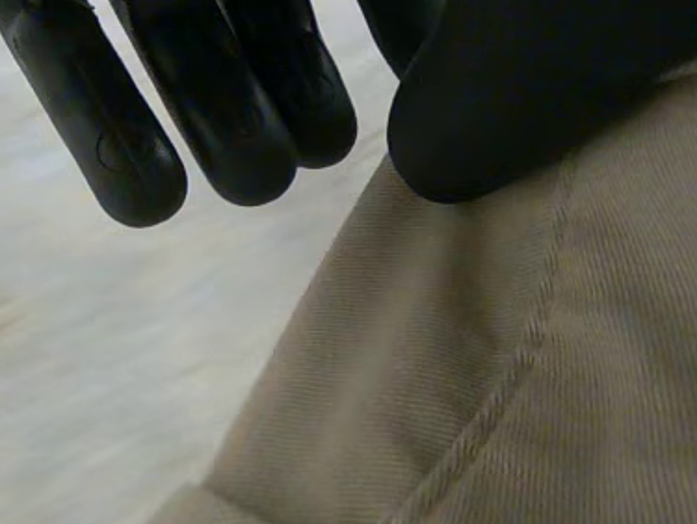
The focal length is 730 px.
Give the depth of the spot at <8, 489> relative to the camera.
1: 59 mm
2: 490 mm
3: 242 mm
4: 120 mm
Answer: 2: 490 mm
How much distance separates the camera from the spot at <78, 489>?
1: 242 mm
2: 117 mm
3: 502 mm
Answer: 3: 502 mm
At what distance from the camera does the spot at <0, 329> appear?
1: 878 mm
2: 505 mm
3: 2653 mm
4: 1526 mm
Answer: 2: 505 mm
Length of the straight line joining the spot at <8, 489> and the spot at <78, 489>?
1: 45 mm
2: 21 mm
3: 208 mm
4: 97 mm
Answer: 1: 45 mm
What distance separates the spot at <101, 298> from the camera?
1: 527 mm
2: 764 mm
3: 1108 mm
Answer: 1: 527 mm
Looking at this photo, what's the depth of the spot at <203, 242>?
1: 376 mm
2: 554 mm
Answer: 2: 554 mm
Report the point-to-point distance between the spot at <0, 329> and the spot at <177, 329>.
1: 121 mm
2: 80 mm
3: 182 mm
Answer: 1: 121 mm
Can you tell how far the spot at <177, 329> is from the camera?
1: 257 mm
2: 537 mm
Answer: 2: 537 mm
